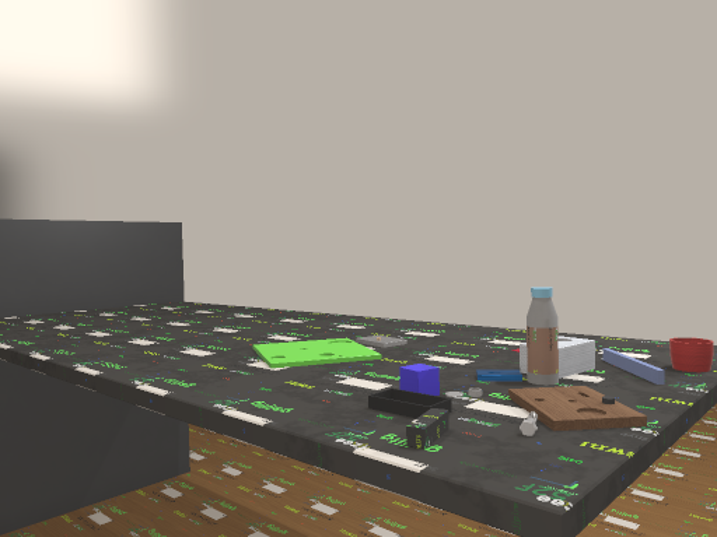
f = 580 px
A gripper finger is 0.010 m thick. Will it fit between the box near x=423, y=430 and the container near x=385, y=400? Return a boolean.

True

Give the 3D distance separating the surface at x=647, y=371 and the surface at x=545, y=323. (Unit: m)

About 0.170 m.

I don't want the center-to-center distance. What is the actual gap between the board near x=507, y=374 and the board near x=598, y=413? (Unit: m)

About 0.088 m.

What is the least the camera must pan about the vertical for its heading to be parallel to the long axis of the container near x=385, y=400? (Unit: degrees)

About 49 degrees.

